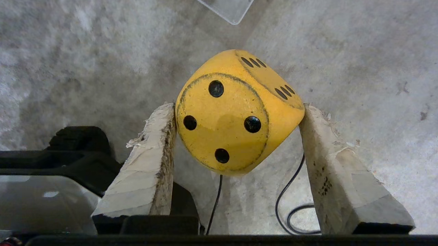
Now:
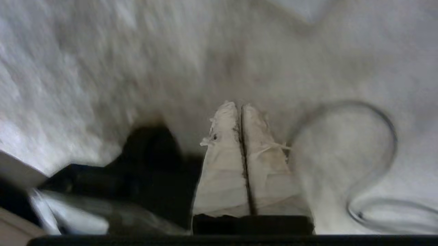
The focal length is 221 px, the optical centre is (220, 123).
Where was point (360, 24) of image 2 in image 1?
[273, 47]
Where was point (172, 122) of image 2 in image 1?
[111, 126]
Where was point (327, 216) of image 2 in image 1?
[260, 229]
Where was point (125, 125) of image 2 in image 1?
[55, 130]
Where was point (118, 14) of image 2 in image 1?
[75, 16]
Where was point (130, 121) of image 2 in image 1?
[63, 125]
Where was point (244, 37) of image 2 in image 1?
[188, 48]
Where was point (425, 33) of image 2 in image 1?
[313, 58]
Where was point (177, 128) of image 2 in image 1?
[116, 133]
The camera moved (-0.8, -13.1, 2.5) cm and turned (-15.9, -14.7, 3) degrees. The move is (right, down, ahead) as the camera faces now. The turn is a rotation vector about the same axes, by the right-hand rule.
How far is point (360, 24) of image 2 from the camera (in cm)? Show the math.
Same point in image 1: (273, 47)
Lens distortion: small
Corrected for the turn = (273, 47) rotated by (15.9, 14.7, -3) degrees = (347, -51)
Shift in y = -51 − 24 = -75 px
Pixels from centre = -51 − 123 = -174 px
Depth = (focal length × move down − pixels from centre × move ahead) ÷ shift = (221 × (-13.1) − (-174) × 2.5) ÷ (-75) = (-2895.1 − (-435)) ÷ (-75) = -2460.1 ÷ (-75) = 32.8 cm
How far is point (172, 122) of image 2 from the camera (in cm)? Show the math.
Same point in image 1: (111, 126)
Lens distortion: small
Corrected for the turn = (111, 126) rotated by (15.9, 14.7, -3) degrees = (172, 70)
Shift in y = 70 − 122 = -52 px
Pixels from centre = 70 − 123 = -53 px
Depth = (focal length × move down − pixels from centre × move ahead) ÷ shift = (221 × (-13.1) − (-53) × 2.5) ÷ (-52) = (-2895.1 − (-132.5)) ÷ (-52) = -2762.6 ÷ (-52) = 53.1 cm
